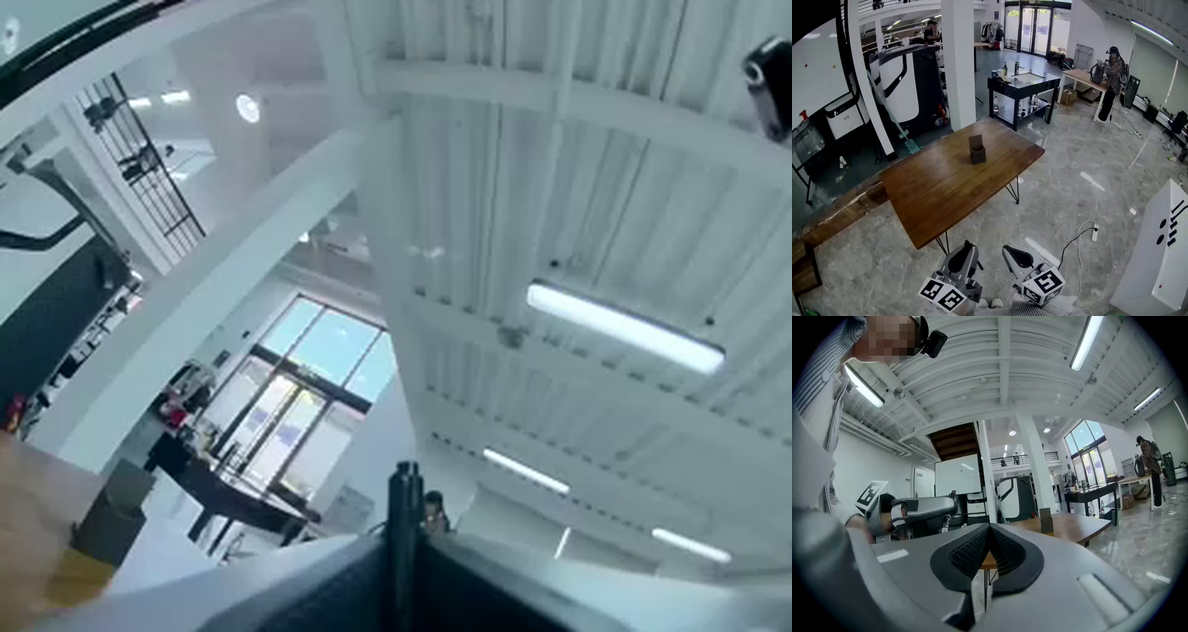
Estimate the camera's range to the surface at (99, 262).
Roughly 1.30 m from the viewpoint.
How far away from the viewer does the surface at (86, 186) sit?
Somewhere near 4.40 m.
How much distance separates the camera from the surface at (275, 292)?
Depth: 7.67 m.
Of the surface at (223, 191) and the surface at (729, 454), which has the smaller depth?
The surface at (729, 454) is closer to the camera.
